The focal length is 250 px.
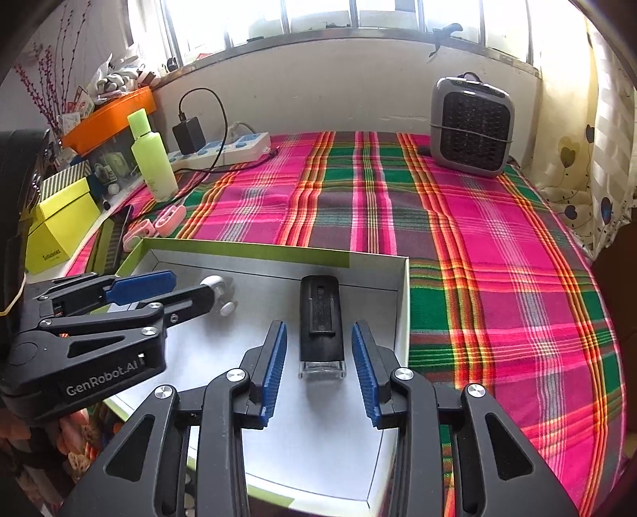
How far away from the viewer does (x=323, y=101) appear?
437 millimetres

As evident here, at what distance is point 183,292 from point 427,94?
1.797 feet

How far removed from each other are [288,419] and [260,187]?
0.262 meters

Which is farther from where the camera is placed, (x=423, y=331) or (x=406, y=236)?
(x=406, y=236)

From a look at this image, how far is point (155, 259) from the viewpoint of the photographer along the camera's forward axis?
0.218 meters

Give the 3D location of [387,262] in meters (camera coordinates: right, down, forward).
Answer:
(0.045, -0.003, 0.153)

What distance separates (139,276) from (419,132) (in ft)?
1.820

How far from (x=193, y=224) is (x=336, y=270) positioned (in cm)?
19.2

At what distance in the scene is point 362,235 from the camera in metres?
0.214

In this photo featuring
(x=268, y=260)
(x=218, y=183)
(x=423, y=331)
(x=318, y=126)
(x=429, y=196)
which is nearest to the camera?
(x=423, y=331)

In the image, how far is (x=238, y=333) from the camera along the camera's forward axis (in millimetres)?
163

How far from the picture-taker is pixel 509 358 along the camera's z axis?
0.397ft

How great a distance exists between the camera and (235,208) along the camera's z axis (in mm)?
270

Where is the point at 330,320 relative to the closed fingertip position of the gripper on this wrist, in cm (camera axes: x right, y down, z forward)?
(0.7, -0.6, 1.1)

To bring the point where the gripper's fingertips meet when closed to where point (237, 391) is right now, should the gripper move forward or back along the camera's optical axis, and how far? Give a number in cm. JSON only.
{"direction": "back", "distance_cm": 5.7}

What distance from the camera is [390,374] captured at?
80mm

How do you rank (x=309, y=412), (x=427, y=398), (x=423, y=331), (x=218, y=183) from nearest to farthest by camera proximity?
(x=427, y=398), (x=309, y=412), (x=423, y=331), (x=218, y=183)

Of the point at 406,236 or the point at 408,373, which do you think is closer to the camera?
the point at 408,373

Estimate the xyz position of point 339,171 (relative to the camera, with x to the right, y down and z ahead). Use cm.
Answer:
(3.0, -12.6, 30.4)

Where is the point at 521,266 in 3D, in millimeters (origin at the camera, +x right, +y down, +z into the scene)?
(189, 0, 168)

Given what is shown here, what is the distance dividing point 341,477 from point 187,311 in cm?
12.6

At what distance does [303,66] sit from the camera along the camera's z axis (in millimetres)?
382

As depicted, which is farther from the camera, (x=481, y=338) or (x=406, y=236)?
(x=406, y=236)

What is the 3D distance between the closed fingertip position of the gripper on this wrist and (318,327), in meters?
0.007

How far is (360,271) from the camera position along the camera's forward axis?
0.540 ft

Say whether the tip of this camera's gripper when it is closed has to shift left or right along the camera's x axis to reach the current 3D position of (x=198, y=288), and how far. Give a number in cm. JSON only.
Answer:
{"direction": "left", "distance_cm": 7.2}
